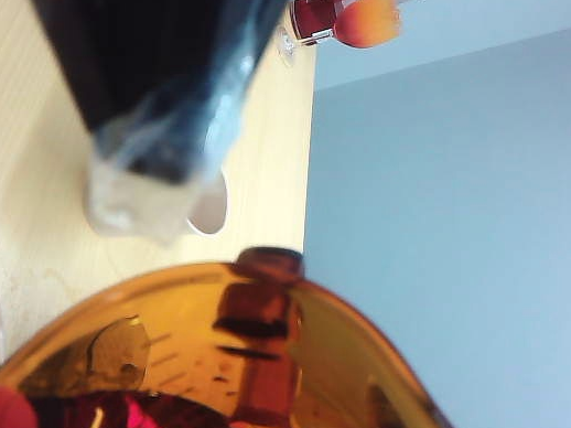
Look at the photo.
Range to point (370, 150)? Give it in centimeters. 224.4 centimeters
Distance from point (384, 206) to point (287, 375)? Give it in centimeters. 201.4 centimeters
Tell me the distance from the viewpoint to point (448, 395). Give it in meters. 1.599 meters
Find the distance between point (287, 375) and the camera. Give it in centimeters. 8.2 centimeters
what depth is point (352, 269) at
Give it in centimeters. 196.6 centimeters
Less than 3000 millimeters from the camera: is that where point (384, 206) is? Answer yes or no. yes
